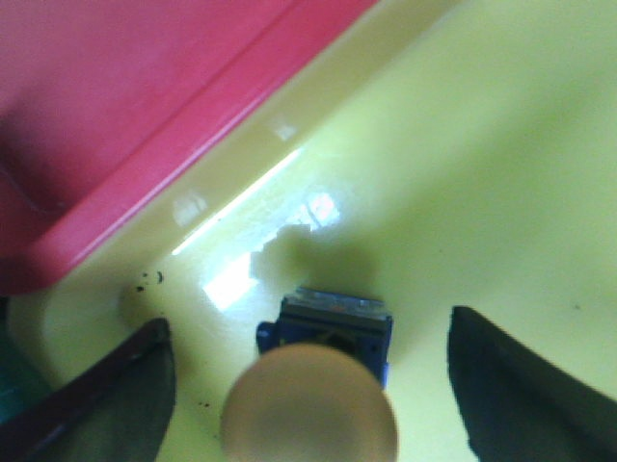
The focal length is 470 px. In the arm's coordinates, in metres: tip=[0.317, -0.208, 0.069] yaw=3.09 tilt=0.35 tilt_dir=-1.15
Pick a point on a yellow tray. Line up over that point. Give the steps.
Yellow tray: pixel (429, 172)
Going straight down, the gripper lands at: (314, 348)
Offset right in the image ≈ 0.033 m
Offset up in the image ≈ 0.044 m
Image right, in the arm's axes = (cos(yaw), sin(yaw)) = (cos(3.09), sin(3.09)) = (-0.999, 0.052)
Image up, in the arm's axes = (-sin(yaw), cos(yaw)) = (-0.052, -0.999)
Move = offset right × image right + offset up × image up = 0.033 × (-0.999, 0.052) + 0.044 × (-0.052, -0.999) = (-0.035, -0.042) m
Goal = tip + move = (0.317, -0.208) + (-0.035, -0.042) = (0.282, -0.250) m
Length of the move = √((-0.035)² + (-0.042)²) = 0.055 m
Lined up already (within 0.02 m)? 0.055 ≥ 0.02, so no
